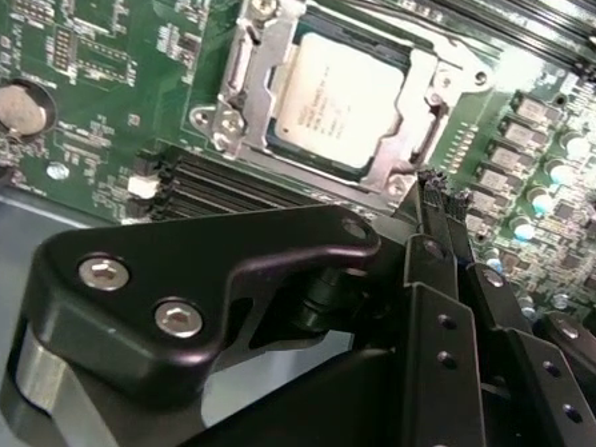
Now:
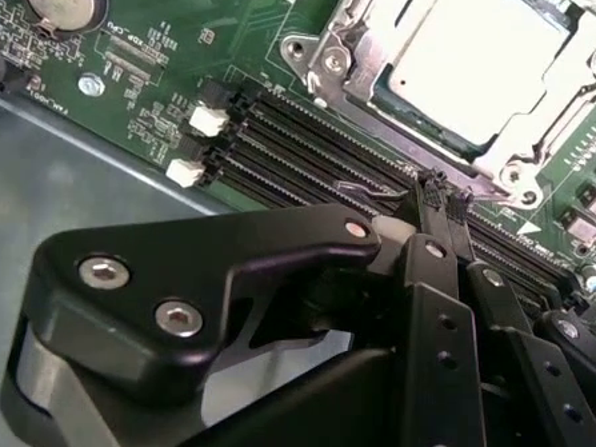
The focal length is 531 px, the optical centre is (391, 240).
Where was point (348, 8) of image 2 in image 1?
[230, 81]
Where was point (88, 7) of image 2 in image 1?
[41, 115]
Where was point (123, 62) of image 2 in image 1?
[77, 149]
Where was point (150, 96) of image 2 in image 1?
[103, 172]
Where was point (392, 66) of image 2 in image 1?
[275, 118]
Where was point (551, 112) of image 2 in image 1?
[414, 130]
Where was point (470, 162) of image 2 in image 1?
[358, 182]
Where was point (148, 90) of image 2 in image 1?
[101, 167]
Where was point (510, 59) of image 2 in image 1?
[364, 97]
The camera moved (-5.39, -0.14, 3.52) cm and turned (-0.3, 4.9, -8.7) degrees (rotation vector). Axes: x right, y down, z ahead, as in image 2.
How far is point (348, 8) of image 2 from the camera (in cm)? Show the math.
Match in image 1: (230, 81)
Lens distortion: small
Corrected for the turn = (230, 81) rotated by (0.3, -4.9, 8.7) degrees = (206, 47)
Parallax in x = 206 - 348 = -142 px
Pixels from centre = 206 - 391 = -185 px
Depth = (focal length * move right - pixels from centre * move ahead) / parallax = (531 * (-5.39) - (-185) * 3.52) / (-142) = (-2862.09 - (-651.2)) / (-142) = -2210.89 / (-142) = 15.6 cm
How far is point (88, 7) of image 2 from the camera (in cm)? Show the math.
Match in image 1: (41, 115)
Lens distortion: small
Corrected for the turn = (41, 115) rotated by (0.3, -4.9, 8.7) degrees = (-3, 46)
Parallax in x = -3 - 88 = -91 px
Pixels from centre = -3 - 391 = -394 px
Depth = (focal length * move right - pixels from centre * move ahead) / parallax = (531 * (-5.39) - (-394) * 3.52) / (-91) = (-2862.09 - (-1386.88)) / (-91) = -1475.21 / (-91) = 16.2 cm
